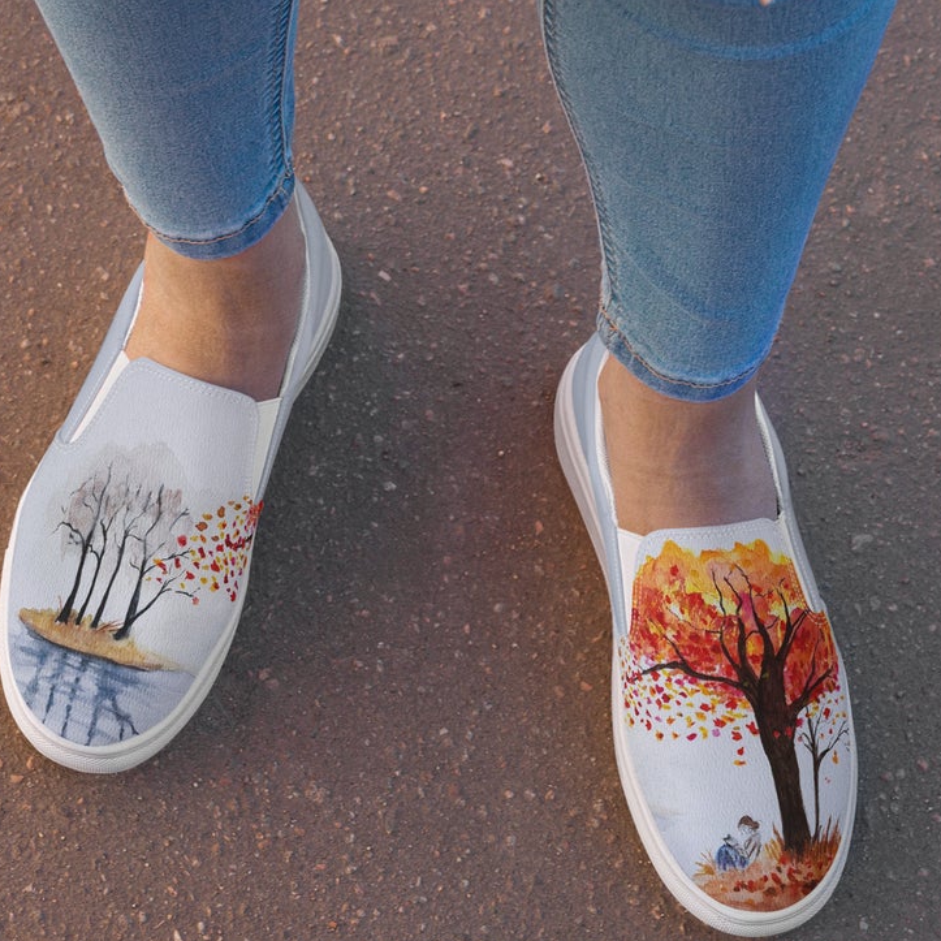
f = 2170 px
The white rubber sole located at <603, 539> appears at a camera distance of 0.862 m.
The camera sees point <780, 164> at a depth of 0.644 m.
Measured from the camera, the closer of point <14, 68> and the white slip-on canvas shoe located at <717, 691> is the white slip-on canvas shoe located at <717, 691>.
